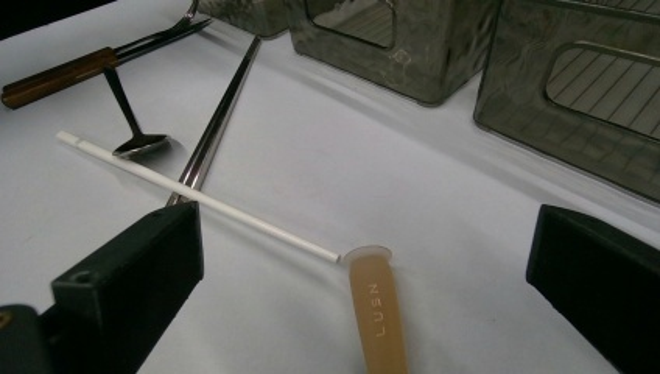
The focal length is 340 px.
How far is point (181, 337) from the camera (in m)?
0.145
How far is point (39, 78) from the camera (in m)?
0.304
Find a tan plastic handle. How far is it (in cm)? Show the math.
Pixel: (372, 276)
Edge pixels: (356, 314), (398, 308)
Span in pixels = √((398 - 356)² + (314 - 308)²) = 42 px
Actual span ≈ 1.6 cm
Depth = focal length × actual span / span in pixels = 340 × 1.6 / 42 = 13.0 cm
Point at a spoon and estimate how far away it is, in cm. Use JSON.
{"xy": [143, 144], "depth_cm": 22.5}
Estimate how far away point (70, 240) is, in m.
0.190
